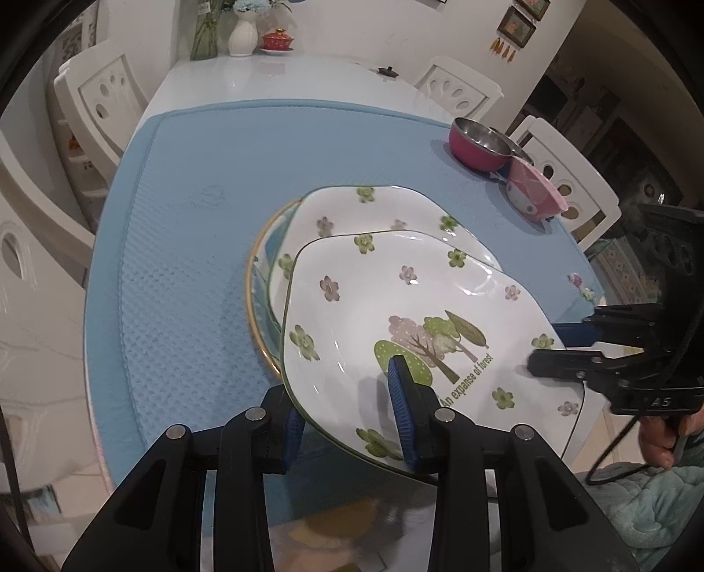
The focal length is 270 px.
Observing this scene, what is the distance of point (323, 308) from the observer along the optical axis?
14.1cm

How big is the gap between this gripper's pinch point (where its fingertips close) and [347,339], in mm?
14

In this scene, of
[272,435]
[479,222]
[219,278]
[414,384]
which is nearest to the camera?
[272,435]

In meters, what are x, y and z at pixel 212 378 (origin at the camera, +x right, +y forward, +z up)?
(-0.082, 0.142, -0.051)

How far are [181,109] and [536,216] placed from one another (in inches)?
23.60

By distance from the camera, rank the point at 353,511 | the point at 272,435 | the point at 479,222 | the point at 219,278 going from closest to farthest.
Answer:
the point at 272,435, the point at 353,511, the point at 219,278, the point at 479,222

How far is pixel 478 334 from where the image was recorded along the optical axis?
166mm

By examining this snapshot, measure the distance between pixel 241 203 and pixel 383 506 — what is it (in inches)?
10.22

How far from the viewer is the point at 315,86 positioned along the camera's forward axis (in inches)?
17.69

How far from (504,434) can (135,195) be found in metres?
0.32

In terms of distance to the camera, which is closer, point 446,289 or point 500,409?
point 500,409

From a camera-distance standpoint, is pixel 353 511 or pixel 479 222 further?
pixel 479 222

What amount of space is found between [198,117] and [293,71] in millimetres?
384

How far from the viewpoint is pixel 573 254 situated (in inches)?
15.23

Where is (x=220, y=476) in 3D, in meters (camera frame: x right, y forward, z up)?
(-0.031, 0.049, -0.045)

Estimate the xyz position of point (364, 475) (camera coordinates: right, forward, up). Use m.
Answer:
(0.009, 0.136, -0.111)

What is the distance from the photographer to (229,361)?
0.494 ft

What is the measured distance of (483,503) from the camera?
0.04 meters

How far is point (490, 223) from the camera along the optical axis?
0.32 meters

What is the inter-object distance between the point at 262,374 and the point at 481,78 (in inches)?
39.27

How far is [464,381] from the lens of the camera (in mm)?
144

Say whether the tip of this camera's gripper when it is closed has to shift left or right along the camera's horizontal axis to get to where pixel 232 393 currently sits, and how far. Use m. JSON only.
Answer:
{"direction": "left", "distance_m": 0.068}

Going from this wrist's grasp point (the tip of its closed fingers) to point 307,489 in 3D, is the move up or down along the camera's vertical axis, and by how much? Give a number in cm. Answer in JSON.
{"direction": "down", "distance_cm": 7.9}

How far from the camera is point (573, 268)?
360mm

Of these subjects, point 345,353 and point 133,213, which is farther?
point 133,213

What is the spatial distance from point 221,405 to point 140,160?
28.3cm

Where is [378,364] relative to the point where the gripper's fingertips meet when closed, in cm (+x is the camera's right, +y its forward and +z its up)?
(1.5, 0.5, -0.2)
